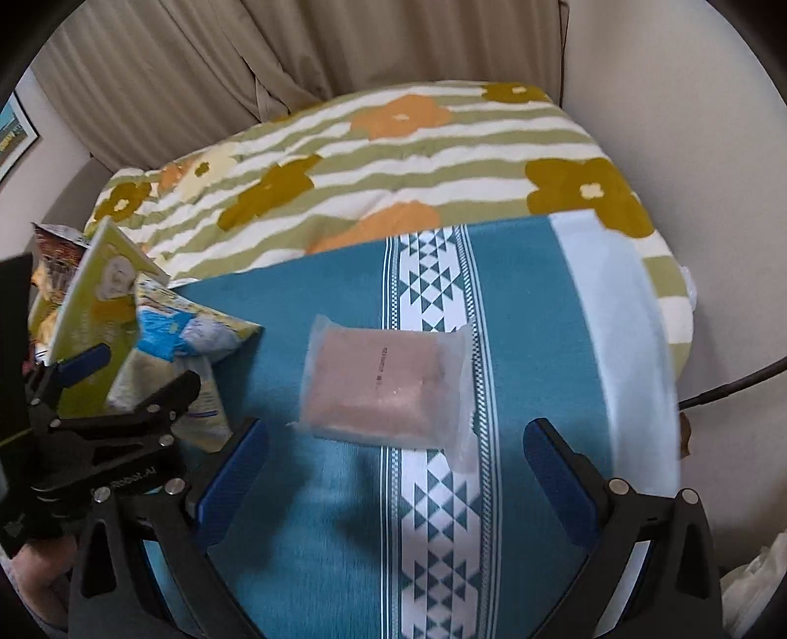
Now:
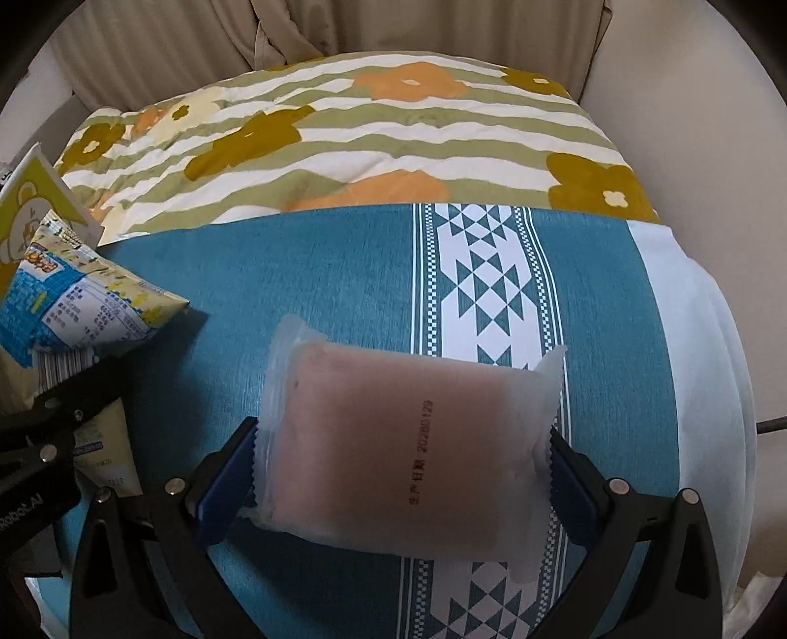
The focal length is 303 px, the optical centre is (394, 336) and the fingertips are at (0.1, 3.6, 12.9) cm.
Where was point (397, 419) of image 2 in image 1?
[369, 358]
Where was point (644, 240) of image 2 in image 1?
[566, 226]
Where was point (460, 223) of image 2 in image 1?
[416, 246]
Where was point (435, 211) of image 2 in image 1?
[400, 241]
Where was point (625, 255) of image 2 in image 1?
[545, 242]
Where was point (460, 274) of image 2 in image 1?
[411, 279]
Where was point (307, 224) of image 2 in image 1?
[322, 262]
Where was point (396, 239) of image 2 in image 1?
[375, 264]
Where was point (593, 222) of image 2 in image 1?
[517, 224]
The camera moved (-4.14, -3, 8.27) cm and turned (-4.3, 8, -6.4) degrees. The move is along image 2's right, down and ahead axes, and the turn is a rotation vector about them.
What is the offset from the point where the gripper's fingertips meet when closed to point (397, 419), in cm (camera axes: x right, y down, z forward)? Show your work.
In image 1: (369, 358)
Lens distortion: small
With the camera's turn undone = (369, 358) rotated by (4.3, -8, 6.4) degrees = (325, 330)
Disparity in y = 330 - 419 = -89 px
Pixels from centre = 330 - 336 = -6 px
Depth = (focal length * move down - pixels from centre * move ahead) / disparity = (303 * (-3) - (-6) * 8.27) / (-89) = (-909 - (-49.62)) / (-89) = -859.38 / (-89) = 9.7 cm
Right of the camera = (x - centre x) * depth / focal length = (397 - 394) * 9.7 / 303 = 0.1 cm
Down from the camera = (y - centre y) * depth / focal length = (419 - 336) * 9.7 / 303 = 2.7 cm
Offset = (right, down, depth) - fingertips = (0.1, 2.7, 9.7) - (0.1, 3.6, 12.9) = (0.0, -0.9, -3.2) cm
Between the fingers? maybe
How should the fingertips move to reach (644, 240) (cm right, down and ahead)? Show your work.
In image 1: (566, 226)
Lens distortion: too large to triangulate
Estimated depth ~ 13.7 cm
Right of the camera ~ 16.1 cm
Down from the camera ~ -6.2 cm
Offset = (right, down, depth) - fingertips = (16.1, -6.2, 13.7) - (0.1, 3.6, 12.9) = (16.0, -9.8, 0.8) cm
Between the fingers? no
